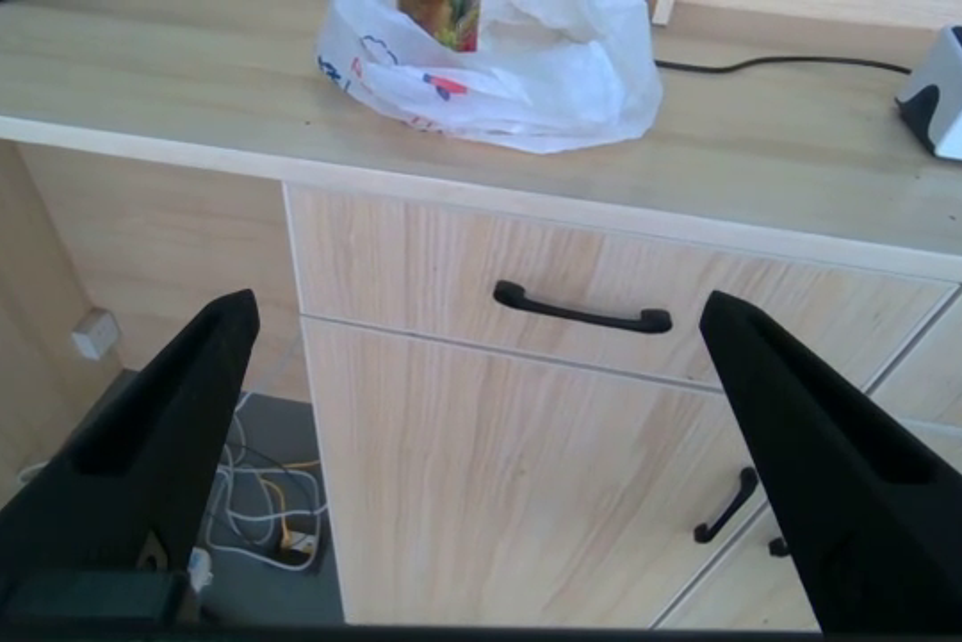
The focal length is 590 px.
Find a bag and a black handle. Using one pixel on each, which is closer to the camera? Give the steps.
Bag: at (554, 90), depth ≈ 34.6 cm
Black handle: at (709, 535), depth ≈ 58.3 cm
Comparison: 34.6 < 58.3
Answer: bag
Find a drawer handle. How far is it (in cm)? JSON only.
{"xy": [652, 323], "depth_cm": 41.9}
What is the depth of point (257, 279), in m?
1.124
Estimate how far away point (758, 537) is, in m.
0.595
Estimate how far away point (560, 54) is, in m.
0.340
